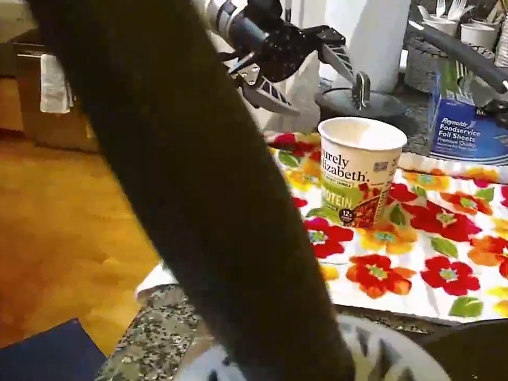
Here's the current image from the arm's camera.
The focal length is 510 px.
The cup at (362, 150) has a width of 73 millimetres.
